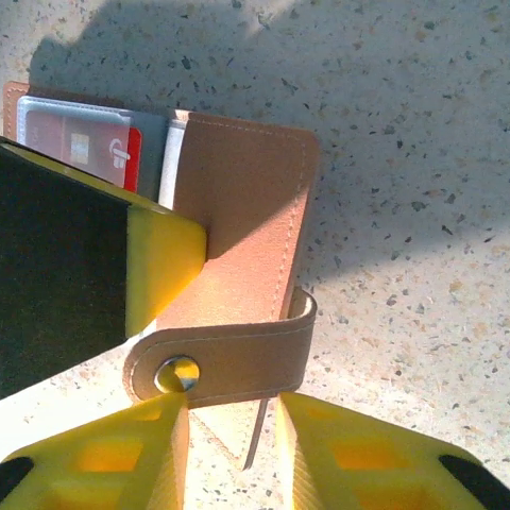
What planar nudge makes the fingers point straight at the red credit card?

left 4.8 centimeters and up 4.0 centimeters

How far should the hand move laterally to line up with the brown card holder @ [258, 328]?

right 0.7 centimeters

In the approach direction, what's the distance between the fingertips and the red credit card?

9.1 centimeters

